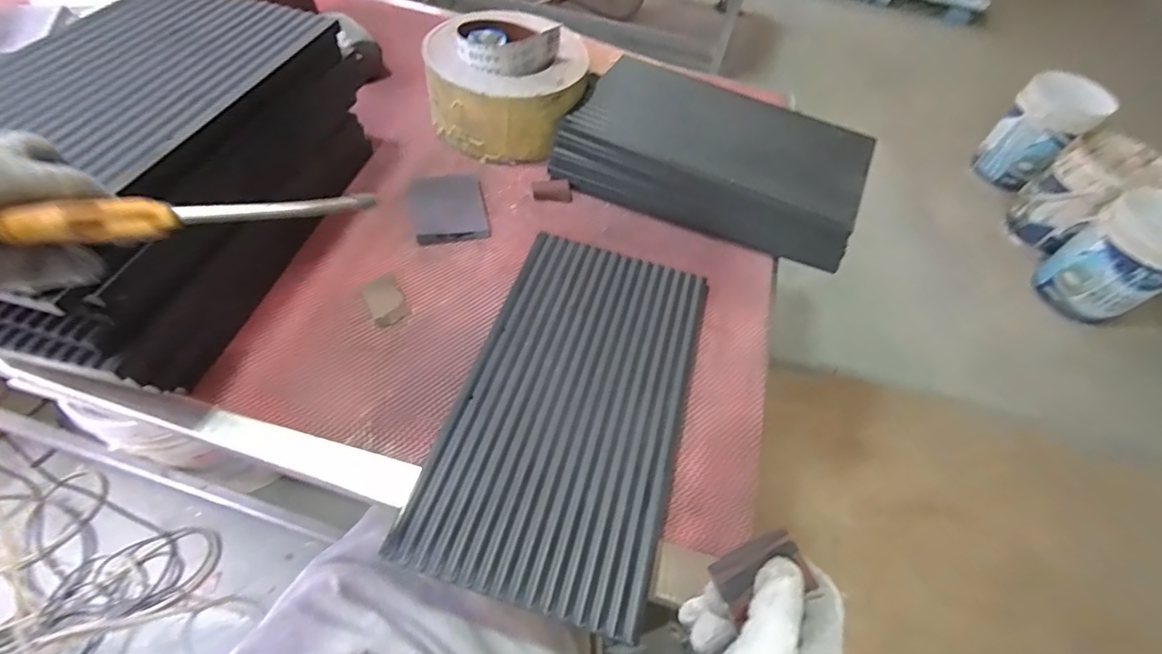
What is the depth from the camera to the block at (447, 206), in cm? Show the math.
Opposite edges: (406, 209), (486, 209)
Actual size parallel to the image plane: about 11.2 cm
Size in the image = 486 - 406 = 80 px
Focal length: about 510 px
Depth = focal length * actual size / size in the image = 510 * 11.2 / 80 = 71.4 cm
